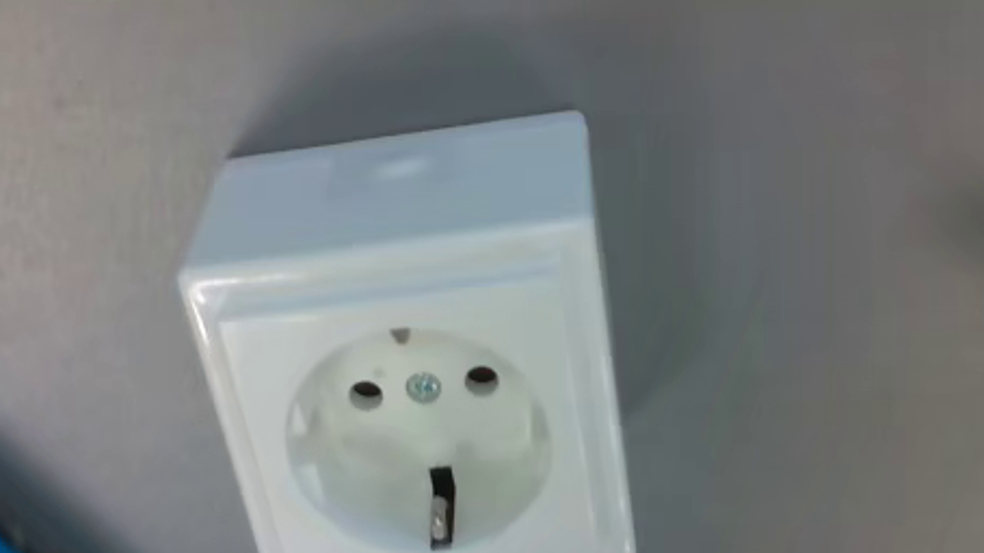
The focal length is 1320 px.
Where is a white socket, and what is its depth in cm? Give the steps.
Position in the image: (392, 294)
Edge pixels: (211, 383), (606, 336)
Size in the image = sqrt((606 - 211)^2 + (383 - 336)^2) = 398 px
Real size ≈ 5.9 cm
Distance from the camera = focal length * real size / size in the image = 1320 * 5.9 / 398 = 19.6 cm
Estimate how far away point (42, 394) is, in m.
0.255
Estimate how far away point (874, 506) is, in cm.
26.3
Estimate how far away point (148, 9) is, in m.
0.217
